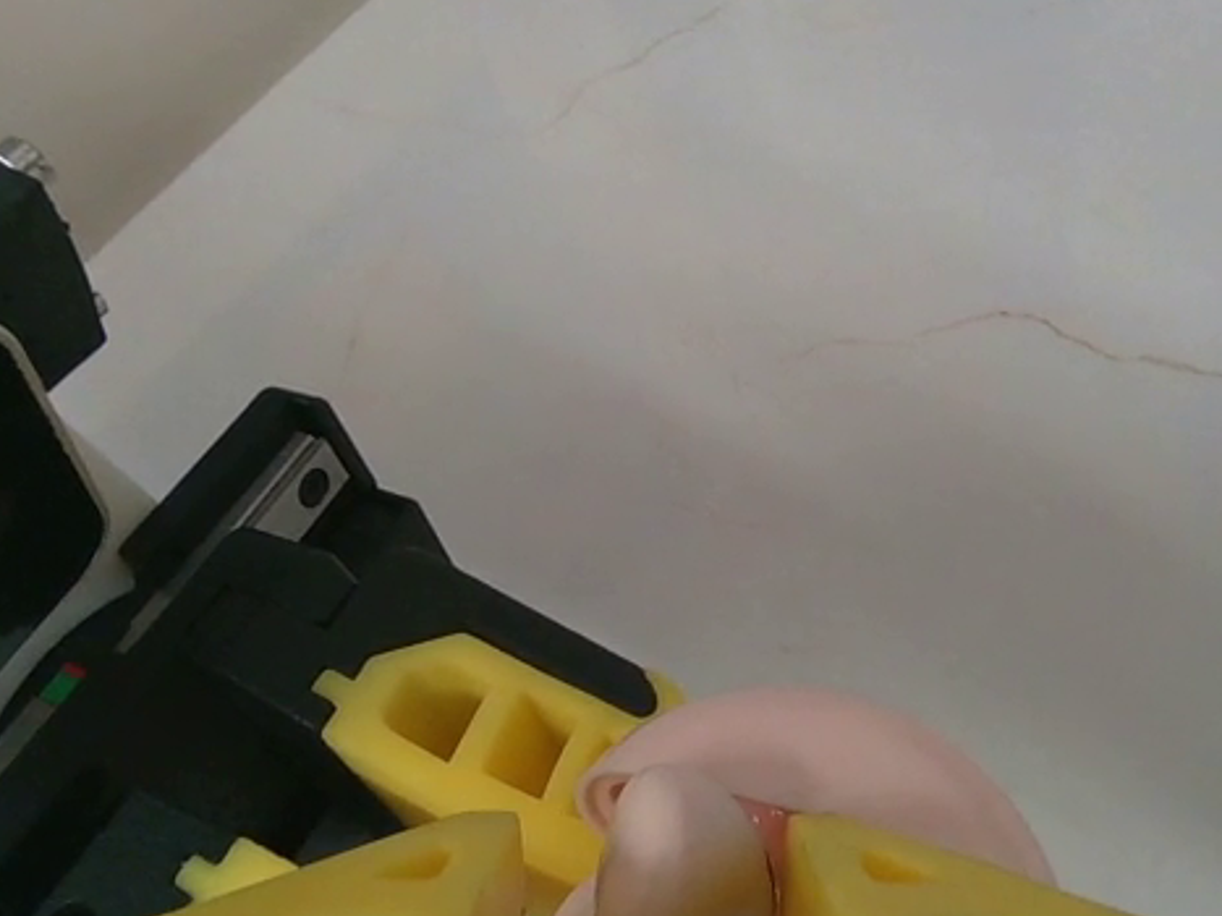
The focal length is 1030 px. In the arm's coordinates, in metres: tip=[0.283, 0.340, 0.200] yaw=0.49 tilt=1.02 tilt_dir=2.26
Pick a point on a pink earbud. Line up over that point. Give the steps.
Pink earbud: at (679, 875)
Spot straight below the gripper: (655, 863)
Error right in the image ≈ 0.004 m
Error up in the image ≈ -0.002 m
Image right, in the arm's axes = (cos(yaw), sin(yaw)) = (cos(0.49), sin(0.49)) = (0.882, 0.471)
Image up, in the arm's axes = (-sin(yaw), cos(yaw)) = (-0.471, 0.882)
Move = error right × image right + error up × image up = 0.004 × (0.882, 0.471) + (-0.002) × (-0.471, 0.882) = (0.004, 0.000) m
New position = tip + move = (0.283, 0.340) + (0.004, 0.000) = (0.287, 0.340) m
Length of the move = √(0.004² + 0.000²) = 0.004 m
Lined up to begin with (within 0.02 m)? 0.004 < 0.02, so yes
